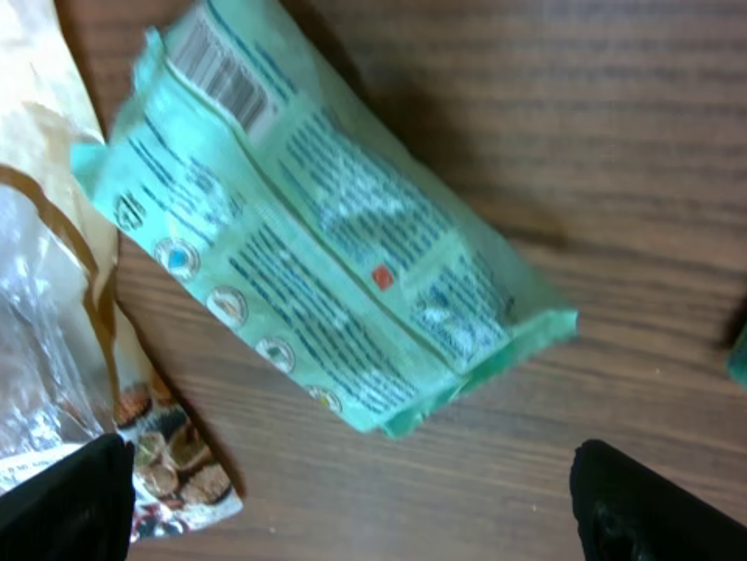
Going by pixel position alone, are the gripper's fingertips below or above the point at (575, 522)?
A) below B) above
B
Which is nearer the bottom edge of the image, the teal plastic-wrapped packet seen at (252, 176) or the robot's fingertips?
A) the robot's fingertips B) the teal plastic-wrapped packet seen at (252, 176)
A
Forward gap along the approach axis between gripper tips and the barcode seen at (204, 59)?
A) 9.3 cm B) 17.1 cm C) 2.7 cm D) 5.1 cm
D
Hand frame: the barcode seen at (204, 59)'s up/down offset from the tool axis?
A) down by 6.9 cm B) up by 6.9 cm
B
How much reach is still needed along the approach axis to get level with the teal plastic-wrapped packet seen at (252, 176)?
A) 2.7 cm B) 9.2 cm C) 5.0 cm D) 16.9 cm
C
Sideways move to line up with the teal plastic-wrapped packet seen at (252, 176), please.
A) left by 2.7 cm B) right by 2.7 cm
A
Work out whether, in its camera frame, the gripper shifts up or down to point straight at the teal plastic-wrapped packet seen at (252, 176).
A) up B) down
A
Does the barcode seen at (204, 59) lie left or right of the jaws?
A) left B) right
A
